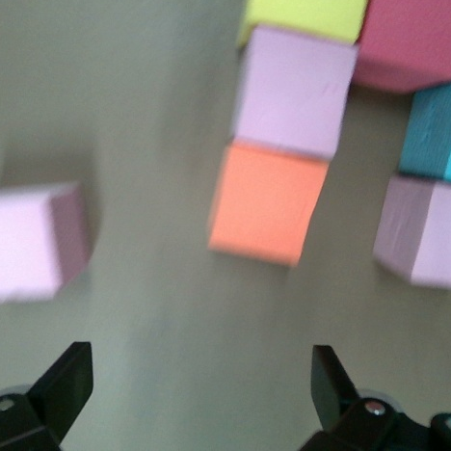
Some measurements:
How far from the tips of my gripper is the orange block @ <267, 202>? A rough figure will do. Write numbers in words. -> Eleven centimetres.
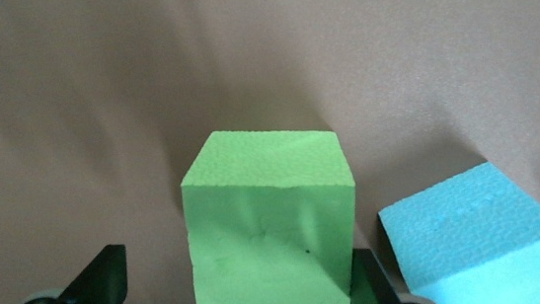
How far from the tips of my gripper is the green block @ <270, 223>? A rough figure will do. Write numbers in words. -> Four centimetres.
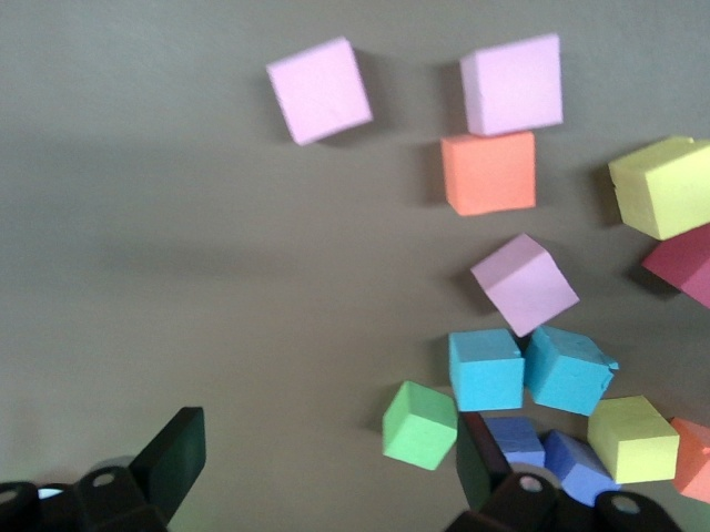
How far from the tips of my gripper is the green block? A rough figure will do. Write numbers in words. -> Thirty-one centimetres.
